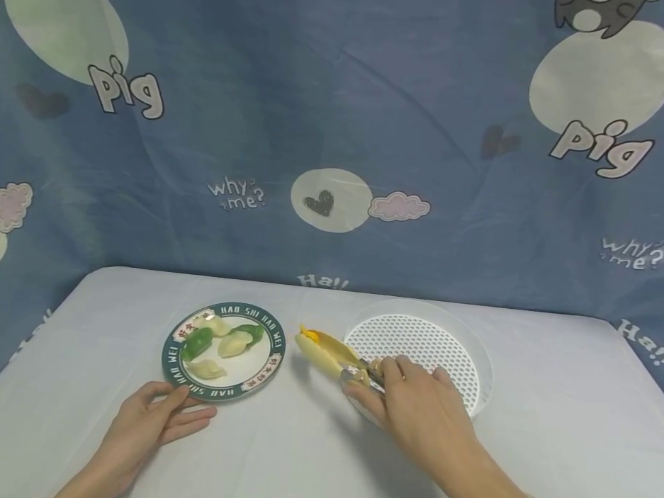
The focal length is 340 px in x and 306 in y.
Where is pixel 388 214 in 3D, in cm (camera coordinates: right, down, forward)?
(8.8, -6.0, 53.4)

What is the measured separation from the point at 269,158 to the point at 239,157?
4.4 centimetres

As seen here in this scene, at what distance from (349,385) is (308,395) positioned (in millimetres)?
115

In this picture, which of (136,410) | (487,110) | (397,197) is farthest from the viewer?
(397,197)

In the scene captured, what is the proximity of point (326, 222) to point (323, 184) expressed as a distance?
3.00 inches

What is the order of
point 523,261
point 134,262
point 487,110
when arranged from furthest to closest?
1. point 134,262
2. point 523,261
3. point 487,110

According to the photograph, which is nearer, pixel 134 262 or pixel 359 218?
pixel 359 218

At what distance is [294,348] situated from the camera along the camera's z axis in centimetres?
53.9

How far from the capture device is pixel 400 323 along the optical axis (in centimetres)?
60.4

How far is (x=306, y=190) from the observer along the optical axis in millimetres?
516

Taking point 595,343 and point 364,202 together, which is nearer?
point 364,202

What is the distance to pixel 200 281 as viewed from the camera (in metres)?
0.65

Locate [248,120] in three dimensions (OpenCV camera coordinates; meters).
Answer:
(-0.108, -0.185, 0.442)

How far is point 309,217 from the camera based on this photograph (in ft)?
1.81

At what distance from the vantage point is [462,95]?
0.42 m

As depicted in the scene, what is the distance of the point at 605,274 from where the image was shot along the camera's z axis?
554 mm

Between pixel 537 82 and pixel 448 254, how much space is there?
293 mm

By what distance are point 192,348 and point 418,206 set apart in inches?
16.28

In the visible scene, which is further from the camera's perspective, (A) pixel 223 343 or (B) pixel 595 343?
(B) pixel 595 343

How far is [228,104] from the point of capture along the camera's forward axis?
1.409ft

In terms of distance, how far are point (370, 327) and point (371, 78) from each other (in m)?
0.41

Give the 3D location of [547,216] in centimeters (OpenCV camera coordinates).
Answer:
(32.9, -5.6, 53.2)

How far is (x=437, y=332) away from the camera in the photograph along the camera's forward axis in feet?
1.96
